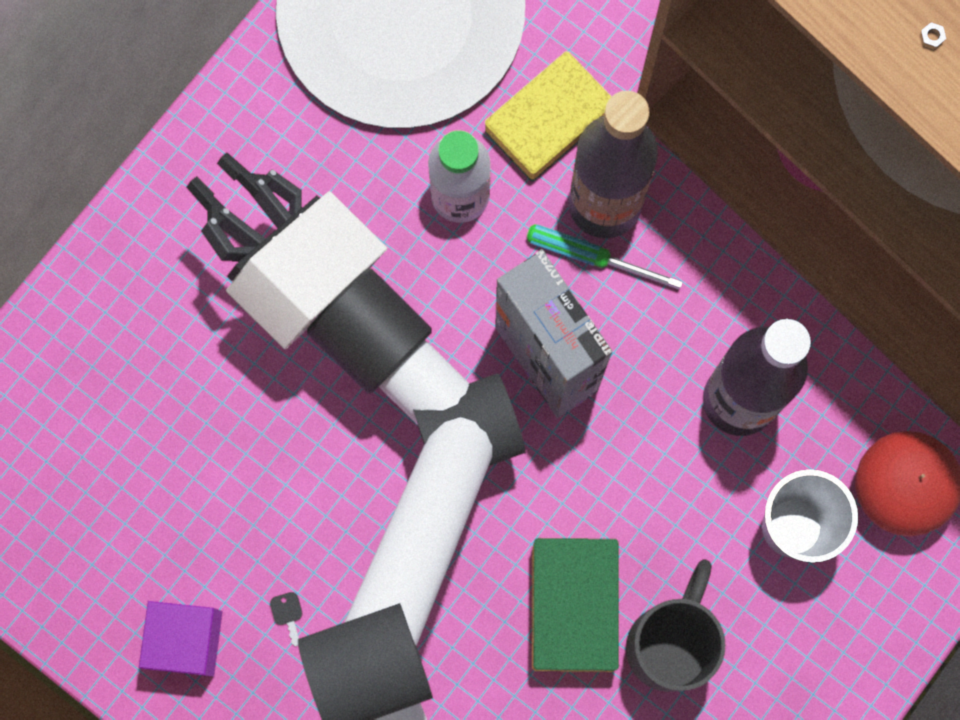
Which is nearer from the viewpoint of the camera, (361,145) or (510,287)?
(510,287)

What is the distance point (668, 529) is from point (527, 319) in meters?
0.24

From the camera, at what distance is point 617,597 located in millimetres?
1388

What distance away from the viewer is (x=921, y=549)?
143.5 cm

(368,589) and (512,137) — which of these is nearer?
(368,589)

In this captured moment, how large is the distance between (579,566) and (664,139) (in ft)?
1.18

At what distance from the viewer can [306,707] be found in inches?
55.62

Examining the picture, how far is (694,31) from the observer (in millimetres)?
1309

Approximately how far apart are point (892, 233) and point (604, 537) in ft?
1.10

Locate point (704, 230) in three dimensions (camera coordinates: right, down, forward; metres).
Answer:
(0.182, -0.105, 1.484)

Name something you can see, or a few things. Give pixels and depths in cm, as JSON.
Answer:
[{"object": "bottle", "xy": [459, 177], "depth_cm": 138.8}, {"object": "cup", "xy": [809, 516], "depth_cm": 143.6}]

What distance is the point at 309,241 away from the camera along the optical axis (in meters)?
1.36

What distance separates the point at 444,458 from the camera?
1.31 m

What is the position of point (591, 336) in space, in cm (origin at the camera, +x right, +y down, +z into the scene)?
(7.9, -1.7, 129.5)

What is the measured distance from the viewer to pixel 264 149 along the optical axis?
1498 mm

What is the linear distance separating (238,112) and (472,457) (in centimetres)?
38.0

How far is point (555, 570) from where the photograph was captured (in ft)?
4.57

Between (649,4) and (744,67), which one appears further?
(649,4)
